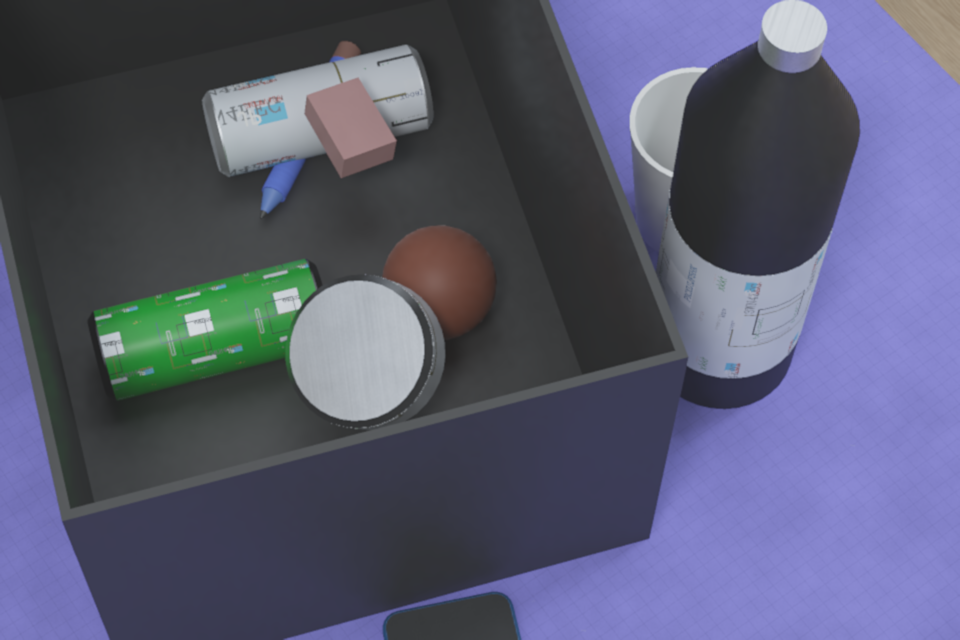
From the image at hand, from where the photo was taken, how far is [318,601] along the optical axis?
1124 mm

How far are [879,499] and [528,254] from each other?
255 mm

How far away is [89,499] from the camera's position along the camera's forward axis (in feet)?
3.757

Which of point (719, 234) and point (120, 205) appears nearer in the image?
point (719, 234)

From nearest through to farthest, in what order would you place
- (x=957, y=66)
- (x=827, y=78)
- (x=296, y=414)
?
(x=827, y=78) → (x=296, y=414) → (x=957, y=66)

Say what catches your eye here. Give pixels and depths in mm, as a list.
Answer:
- block (349, 127): 1232 mm
- ball (446, 275): 1192 mm

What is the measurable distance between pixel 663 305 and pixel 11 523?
0.413 meters

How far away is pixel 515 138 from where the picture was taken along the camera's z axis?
1.254m

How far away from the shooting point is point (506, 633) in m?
1.151

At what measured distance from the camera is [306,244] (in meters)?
1.275

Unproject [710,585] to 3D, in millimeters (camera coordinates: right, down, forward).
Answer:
(129, 148, 1175)

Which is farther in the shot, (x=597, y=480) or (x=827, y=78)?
(x=597, y=480)

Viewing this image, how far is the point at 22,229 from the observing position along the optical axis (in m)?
1.166

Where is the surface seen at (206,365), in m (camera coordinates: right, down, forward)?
(-0.155, 0.026, 1.197)

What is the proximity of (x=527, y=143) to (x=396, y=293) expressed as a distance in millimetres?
133

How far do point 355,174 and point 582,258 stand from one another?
20.6 centimetres

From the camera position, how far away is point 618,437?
3.455 ft

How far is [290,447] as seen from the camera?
47.62 inches
